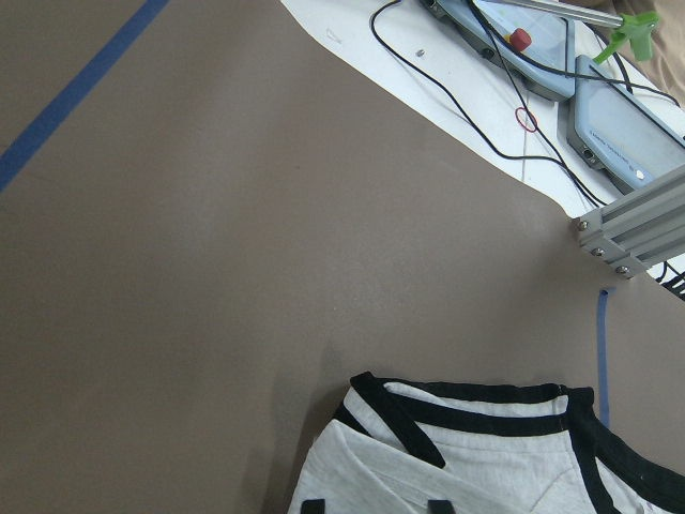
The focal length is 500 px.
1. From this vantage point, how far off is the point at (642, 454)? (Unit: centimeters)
36.6 centimeters
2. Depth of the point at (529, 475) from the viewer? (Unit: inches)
11.9 inches
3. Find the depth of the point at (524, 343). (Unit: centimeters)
34.9 centimeters
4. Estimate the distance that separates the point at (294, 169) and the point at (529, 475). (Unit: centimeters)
23.6 centimeters
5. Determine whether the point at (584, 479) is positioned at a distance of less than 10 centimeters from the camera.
no
